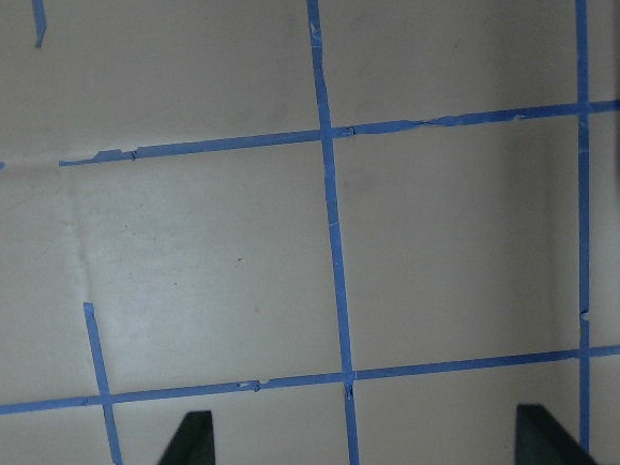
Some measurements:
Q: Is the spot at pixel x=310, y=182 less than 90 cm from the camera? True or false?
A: True
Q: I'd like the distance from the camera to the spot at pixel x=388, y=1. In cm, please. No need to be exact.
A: 44 cm
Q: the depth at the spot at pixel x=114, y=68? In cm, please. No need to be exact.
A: 45 cm
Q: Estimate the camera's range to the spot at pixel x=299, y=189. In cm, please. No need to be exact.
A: 47 cm
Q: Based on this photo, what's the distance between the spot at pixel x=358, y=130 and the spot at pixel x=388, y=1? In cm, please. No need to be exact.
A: 12 cm
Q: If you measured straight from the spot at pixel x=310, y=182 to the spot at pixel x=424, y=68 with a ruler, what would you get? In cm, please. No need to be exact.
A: 15 cm
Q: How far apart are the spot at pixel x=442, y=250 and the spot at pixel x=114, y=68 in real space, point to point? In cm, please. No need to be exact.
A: 35 cm
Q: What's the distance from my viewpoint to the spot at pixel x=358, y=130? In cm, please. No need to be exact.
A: 46 cm
